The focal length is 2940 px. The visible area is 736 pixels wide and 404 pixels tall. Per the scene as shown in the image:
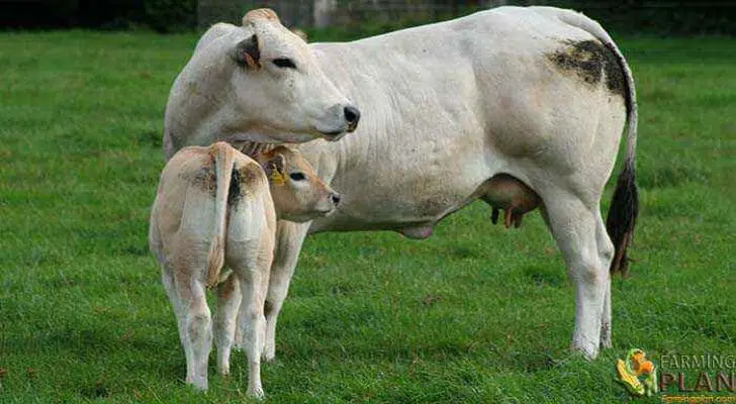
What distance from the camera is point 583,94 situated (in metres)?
17.1

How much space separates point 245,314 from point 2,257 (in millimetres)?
8000

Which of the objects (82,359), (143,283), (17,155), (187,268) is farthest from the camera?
(17,155)

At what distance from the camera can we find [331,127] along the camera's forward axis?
1509cm

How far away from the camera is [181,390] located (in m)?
14.2

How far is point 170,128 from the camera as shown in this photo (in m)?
16.1

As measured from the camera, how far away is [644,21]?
64312 mm

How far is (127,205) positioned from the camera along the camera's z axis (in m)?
25.7

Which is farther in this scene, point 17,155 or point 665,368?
point 17,155

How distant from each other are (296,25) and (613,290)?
4944cm

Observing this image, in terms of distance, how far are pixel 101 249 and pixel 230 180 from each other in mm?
8850

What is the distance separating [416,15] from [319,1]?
274 cm

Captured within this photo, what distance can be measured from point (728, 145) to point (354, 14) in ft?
126

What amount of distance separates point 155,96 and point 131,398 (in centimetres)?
2249

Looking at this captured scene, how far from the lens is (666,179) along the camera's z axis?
2837cm

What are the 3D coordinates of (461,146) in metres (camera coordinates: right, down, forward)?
(0.53, -0.31, 16.73)

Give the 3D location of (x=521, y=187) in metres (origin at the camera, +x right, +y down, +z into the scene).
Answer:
(0.90, -0.09, 17.23)

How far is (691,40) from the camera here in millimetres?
59031

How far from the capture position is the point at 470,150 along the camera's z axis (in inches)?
661

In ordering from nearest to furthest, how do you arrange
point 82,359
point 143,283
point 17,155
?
1. point 82,359
2. point 143,283
3. point 17,155

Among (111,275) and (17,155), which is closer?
(111,275)

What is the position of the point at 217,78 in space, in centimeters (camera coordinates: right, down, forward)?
(-80, -66, 1562)

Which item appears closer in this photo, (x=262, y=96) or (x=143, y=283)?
(x=262, y=96)
